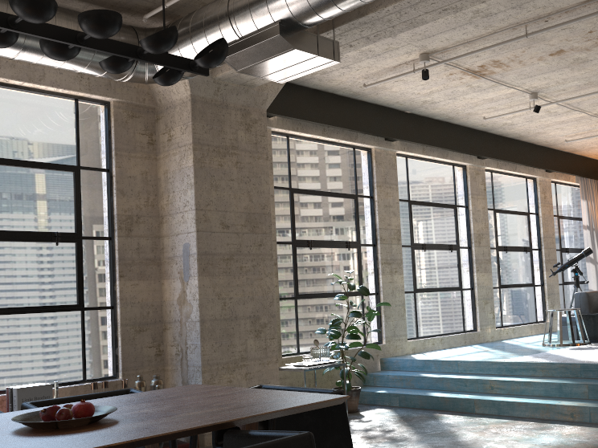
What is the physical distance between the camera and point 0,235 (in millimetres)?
5861

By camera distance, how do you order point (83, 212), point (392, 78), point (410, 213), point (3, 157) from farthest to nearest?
point (410, 213) → point (392, 78) → point (83, 212) → point (3, 157)

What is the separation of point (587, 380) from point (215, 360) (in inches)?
143

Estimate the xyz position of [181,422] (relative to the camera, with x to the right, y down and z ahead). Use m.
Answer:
(-0.50, 0.84, 3.00)

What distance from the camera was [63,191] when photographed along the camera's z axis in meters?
6.28

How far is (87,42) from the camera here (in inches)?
136

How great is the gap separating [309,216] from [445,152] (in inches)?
115

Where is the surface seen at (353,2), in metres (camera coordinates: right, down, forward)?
(0.36, -1.46, 4.75)

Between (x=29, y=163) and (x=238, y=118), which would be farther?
(x=238, y=118)

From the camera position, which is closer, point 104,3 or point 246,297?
point 104,3

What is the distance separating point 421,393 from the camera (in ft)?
25.1

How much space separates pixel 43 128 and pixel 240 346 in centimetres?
258

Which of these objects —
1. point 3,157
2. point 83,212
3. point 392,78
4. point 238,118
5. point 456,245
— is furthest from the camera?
point 456,245

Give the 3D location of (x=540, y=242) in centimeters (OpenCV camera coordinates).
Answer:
(421, 33, 1225)

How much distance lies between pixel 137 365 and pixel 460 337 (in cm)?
526

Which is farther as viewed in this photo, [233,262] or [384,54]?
[384,54]

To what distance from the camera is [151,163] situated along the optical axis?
6.86 m

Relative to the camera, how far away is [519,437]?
5798 millimetres

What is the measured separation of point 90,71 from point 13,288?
188 centimetres

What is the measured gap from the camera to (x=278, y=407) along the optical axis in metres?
3.26

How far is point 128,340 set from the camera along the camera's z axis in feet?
21.2

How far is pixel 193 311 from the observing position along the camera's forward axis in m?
6.41

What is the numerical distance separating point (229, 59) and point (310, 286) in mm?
3430
